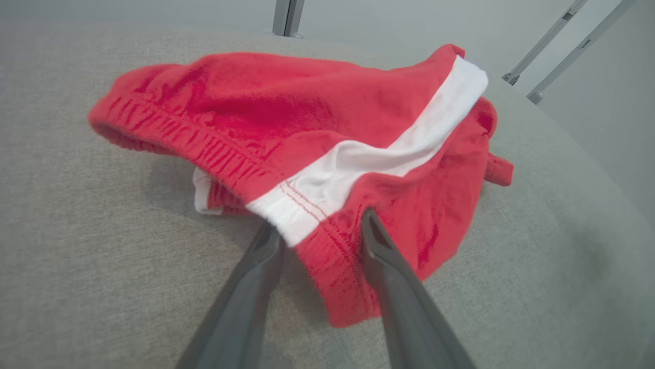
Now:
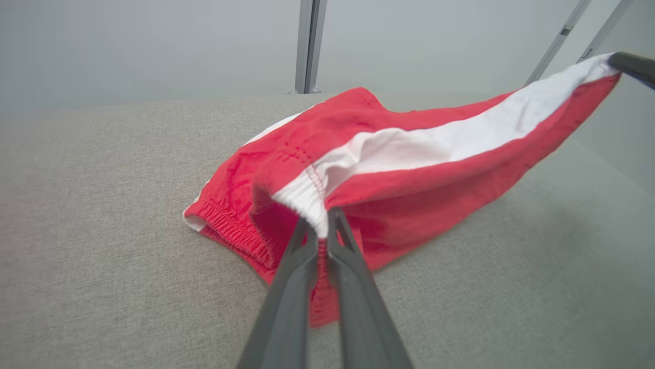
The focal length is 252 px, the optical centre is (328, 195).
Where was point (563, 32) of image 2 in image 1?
[565, 16]
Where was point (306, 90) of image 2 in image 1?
[286, 33]
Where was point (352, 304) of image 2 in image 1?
on the gripper
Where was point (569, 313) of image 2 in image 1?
[583, 357]
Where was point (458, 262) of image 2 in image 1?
[478, 298]
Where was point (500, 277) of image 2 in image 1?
[521, 317]
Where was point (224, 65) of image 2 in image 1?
out of view
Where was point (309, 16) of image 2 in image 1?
out of view
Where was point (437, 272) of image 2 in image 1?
[455, 316]
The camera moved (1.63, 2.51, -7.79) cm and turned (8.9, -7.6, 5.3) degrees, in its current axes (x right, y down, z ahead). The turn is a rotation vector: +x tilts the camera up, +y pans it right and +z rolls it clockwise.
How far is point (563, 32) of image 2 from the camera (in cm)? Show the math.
Same point in image 1: (565, 16)
Lens distortion: too large to triangulate
Depth: about 90.8 cm
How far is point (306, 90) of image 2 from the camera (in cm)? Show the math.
Same point in image 1: (286, 33)
Lens distortion: small
Without the rotation = (286, 33) rotated by (-8.9, 7.6, -5.3) degrees = (310, 88)
Parallax in x = 310 - 306 = 4 px, too small to triangulate
Depth: about 73.1 cm
